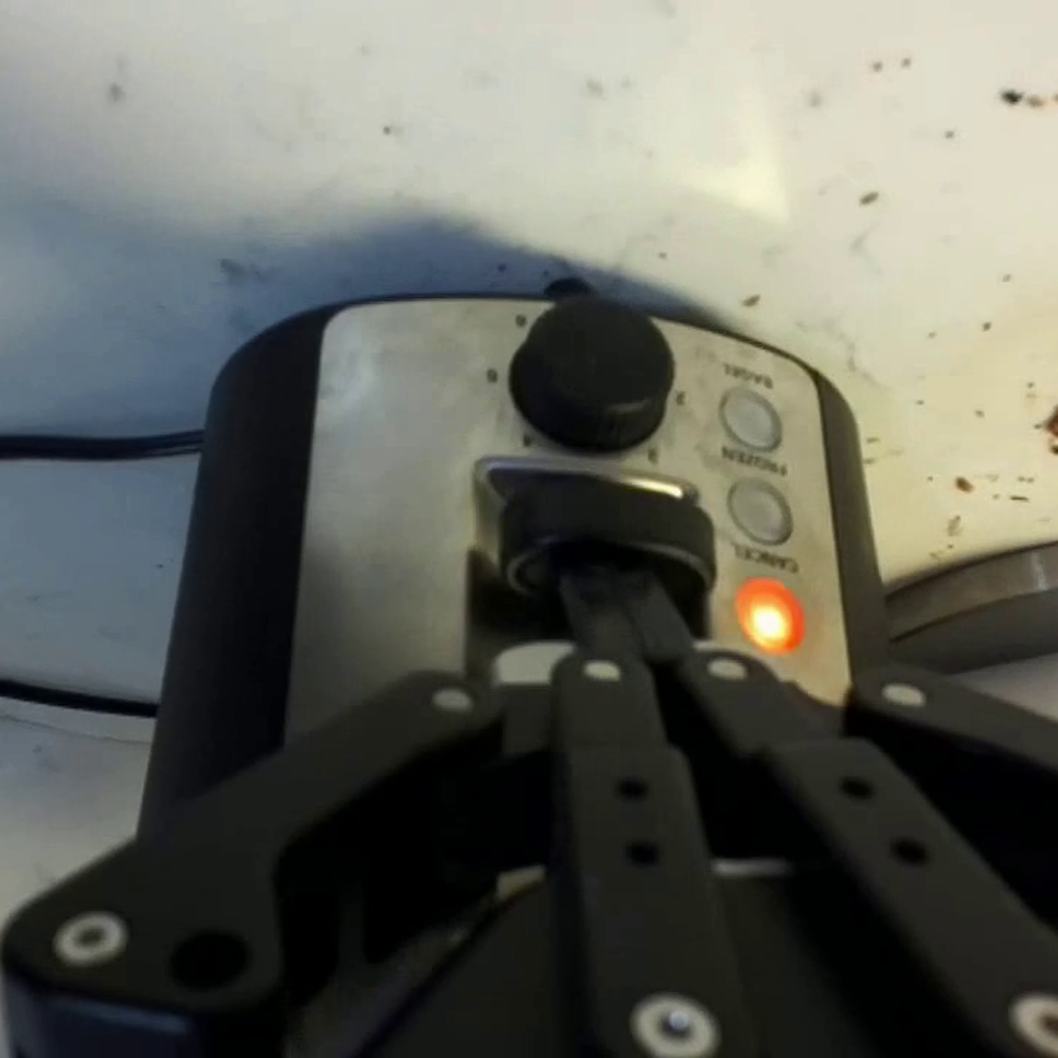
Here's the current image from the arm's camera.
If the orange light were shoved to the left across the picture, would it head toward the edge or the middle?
The middle.
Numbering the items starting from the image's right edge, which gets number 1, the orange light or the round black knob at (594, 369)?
The orange light.
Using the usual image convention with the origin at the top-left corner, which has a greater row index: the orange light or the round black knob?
The orange light.
